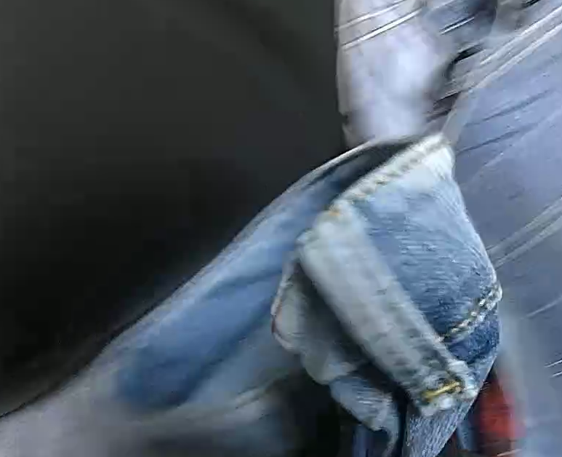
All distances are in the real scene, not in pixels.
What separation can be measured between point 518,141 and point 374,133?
6.51 inches

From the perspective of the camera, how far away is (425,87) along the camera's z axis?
0.320 m

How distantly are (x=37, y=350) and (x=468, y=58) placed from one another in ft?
1.191

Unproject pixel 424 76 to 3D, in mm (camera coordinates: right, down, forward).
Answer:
(102, -119, 317)

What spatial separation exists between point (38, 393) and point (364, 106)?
0.254m

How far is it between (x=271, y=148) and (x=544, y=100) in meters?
0.294

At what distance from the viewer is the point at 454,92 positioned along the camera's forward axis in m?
0.342

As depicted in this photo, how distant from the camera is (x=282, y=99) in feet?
0.697

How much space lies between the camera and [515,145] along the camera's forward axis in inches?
14.61

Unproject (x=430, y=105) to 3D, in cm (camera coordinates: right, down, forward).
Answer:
(11.2, -9.9, 33.0)

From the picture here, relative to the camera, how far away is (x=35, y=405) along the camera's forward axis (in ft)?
0.489

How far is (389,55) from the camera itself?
29.6 cm

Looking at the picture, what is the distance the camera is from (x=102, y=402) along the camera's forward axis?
160mm

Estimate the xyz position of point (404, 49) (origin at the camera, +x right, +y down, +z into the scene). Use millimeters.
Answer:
(82, -133, 303)

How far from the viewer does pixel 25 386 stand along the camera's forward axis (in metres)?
0.144

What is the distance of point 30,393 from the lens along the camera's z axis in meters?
0.146

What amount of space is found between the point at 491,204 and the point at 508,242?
0.043 metres
